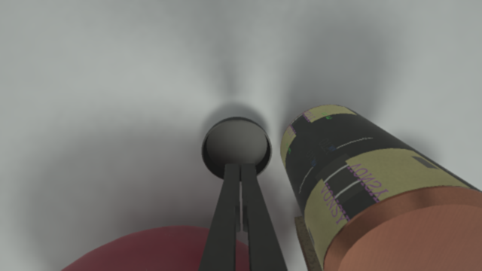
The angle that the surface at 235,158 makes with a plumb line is 90 degrees.
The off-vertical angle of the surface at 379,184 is 0 degrees.
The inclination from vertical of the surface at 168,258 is 14 degrees.
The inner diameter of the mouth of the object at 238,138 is 5.4 cm.
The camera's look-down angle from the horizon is 65 degrees.
